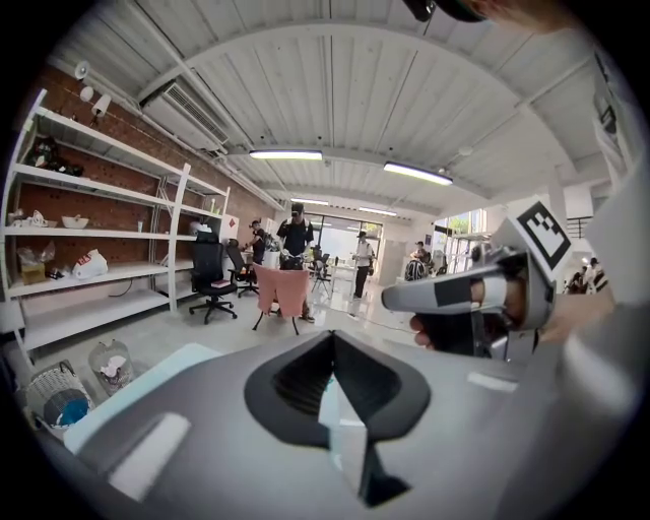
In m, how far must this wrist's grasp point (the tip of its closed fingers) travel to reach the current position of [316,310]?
2.64

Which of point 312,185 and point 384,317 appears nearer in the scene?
point 384,317

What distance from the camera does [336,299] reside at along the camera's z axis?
3381mm

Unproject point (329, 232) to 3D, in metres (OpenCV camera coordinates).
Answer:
(0.083, -0.902, 4.820)

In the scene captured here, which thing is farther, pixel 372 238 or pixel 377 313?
pixel 372 238

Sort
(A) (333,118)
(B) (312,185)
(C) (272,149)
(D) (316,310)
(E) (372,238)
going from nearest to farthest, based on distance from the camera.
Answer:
1. (A) (333,118)
2. (C) (272,149)
3. (D) (316,310)
4. (B) (312,185)
5. (E) (372,238)

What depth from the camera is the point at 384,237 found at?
16.046 ft

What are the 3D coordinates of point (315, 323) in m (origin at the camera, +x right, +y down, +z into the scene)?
(-0.170, 0.929, 2.145)

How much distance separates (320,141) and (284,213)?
346.2 cm

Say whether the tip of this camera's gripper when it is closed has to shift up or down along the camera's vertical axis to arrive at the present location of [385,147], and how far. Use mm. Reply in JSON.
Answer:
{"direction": "up", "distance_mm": 1837}

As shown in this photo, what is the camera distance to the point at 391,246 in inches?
194.46

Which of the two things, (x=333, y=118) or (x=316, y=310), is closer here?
(x=333, y=118)

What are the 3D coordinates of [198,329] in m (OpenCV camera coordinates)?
(-1.461, 0.790, 1.353)

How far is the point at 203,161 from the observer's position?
7.075 ft

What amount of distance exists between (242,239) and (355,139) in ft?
12.19

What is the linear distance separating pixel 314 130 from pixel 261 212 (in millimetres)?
3661

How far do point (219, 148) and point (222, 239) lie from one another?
1678 mm

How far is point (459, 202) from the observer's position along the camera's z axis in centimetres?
300.4

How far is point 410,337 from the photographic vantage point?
6.493 feet

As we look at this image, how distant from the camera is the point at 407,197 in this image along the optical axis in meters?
3.67

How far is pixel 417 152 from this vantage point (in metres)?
1.91

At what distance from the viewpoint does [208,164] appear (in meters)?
2.30

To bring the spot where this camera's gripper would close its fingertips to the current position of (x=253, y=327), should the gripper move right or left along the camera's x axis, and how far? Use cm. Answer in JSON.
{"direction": "left", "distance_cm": 92.5}

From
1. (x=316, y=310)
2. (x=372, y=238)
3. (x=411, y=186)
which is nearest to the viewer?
(x=316, y=310)

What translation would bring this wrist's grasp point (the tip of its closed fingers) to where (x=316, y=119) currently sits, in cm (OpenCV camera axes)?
(-15.2, -197.6, 153.5)

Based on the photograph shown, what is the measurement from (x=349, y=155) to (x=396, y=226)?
10.884 ft

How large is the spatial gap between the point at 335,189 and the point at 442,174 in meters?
2.67
